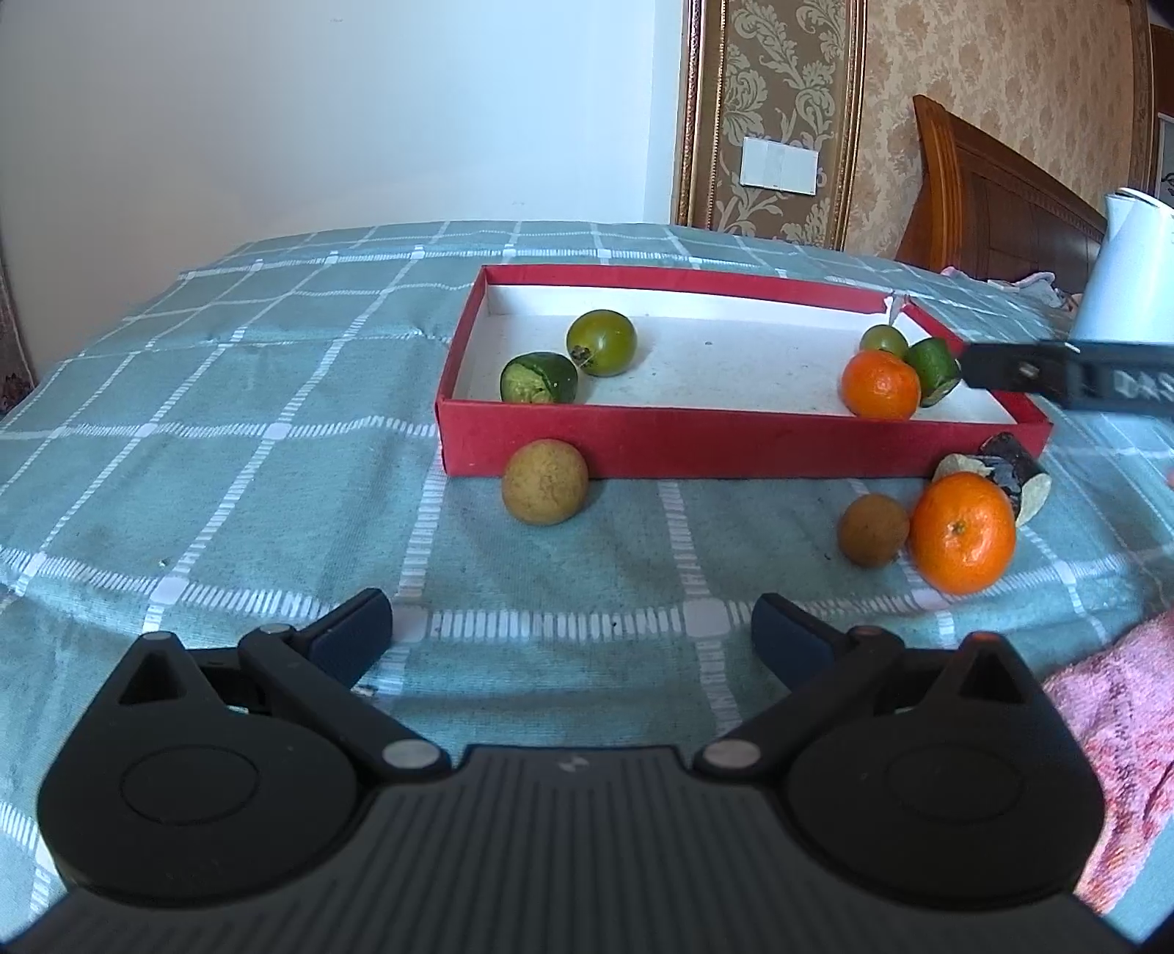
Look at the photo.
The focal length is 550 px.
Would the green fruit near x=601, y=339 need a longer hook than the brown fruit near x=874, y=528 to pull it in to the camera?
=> yes
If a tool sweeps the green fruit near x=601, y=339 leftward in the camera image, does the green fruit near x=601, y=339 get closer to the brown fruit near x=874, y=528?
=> no
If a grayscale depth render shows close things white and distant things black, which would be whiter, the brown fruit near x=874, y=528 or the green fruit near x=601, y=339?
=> the brown fruit
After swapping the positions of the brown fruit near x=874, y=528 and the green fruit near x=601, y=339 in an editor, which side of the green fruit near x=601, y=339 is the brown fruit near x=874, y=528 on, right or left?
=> left
